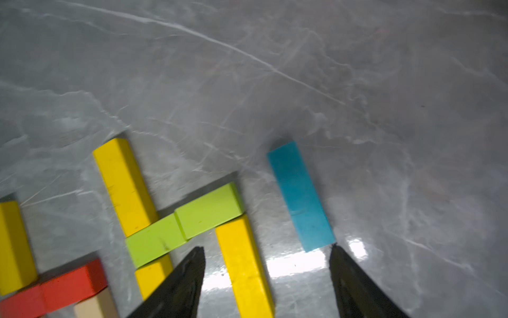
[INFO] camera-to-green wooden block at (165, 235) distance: 7 in
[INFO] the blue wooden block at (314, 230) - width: 1 in
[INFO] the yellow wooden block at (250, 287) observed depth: 6 in
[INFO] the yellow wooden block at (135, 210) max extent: 4 in
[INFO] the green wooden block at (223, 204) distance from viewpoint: 7 in
